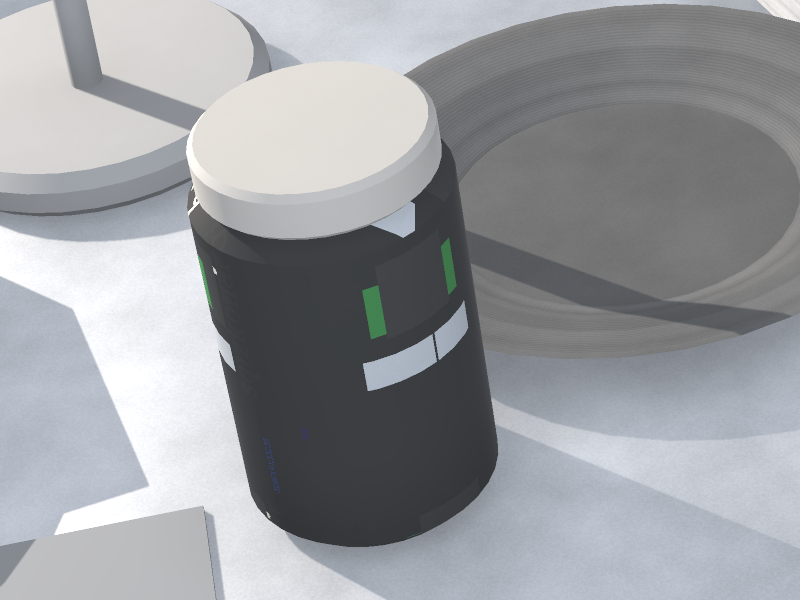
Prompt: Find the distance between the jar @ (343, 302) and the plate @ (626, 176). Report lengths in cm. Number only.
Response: 21.3

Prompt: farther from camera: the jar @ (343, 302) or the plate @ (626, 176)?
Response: plate

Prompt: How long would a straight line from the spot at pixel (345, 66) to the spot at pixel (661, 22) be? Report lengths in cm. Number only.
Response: 23.7

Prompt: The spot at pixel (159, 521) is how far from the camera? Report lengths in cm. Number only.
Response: 84.6

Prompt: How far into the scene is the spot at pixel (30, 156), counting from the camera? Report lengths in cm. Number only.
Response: 99.0

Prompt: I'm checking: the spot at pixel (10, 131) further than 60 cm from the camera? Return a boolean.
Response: True

